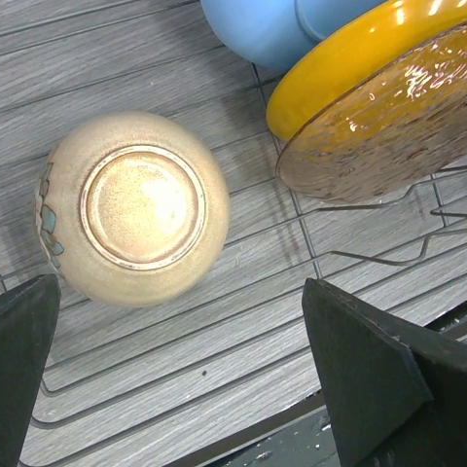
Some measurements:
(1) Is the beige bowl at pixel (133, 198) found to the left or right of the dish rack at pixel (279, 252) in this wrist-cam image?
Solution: left
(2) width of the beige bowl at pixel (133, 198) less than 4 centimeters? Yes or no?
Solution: No.
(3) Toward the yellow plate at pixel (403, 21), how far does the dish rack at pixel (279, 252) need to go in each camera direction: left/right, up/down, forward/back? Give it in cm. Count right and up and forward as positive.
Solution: +2.5, +10.3, -12.7
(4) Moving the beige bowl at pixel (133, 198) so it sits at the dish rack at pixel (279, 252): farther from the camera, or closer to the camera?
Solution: farther
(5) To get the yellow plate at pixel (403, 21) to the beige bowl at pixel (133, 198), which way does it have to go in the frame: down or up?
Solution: down
